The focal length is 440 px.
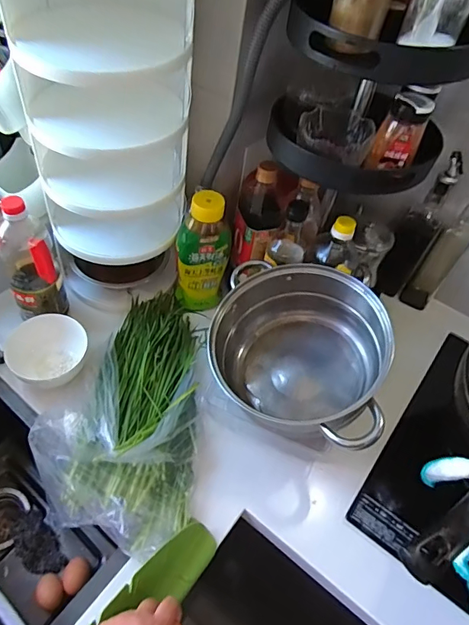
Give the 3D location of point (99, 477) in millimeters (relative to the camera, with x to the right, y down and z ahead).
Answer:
(-192, 232, 598)

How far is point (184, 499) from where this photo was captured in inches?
23.83

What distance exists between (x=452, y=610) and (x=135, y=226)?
0.800m

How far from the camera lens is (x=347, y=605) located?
24.46 inches

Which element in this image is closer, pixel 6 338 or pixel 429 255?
pixel 6 338

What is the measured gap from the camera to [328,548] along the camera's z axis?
2.110ft

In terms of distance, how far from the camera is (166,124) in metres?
0.627

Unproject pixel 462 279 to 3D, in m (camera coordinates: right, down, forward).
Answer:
(0.443, -0.064, 0.915)

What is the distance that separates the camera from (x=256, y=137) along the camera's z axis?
2.528ft

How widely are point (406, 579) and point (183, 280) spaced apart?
0.562 meters

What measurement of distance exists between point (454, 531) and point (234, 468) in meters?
0.291

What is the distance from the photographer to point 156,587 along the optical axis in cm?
52.6

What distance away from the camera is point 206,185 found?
0.739m

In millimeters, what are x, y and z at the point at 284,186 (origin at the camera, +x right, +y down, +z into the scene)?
(78, -206, 728)

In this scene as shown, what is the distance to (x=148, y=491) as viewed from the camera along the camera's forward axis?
59.7 cm

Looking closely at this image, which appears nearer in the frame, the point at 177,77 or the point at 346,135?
the point at 177,77

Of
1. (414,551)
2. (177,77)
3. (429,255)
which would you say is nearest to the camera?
(414,551)

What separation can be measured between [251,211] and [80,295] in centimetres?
38.3

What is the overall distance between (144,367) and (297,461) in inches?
11.10

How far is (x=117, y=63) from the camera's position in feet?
2.111

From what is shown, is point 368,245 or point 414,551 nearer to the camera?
point 414,551

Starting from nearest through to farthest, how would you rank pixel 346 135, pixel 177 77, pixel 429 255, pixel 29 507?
pixel 177 77, pixel 346 135, pixel 29 507, pixel 429 255

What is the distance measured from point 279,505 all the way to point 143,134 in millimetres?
581
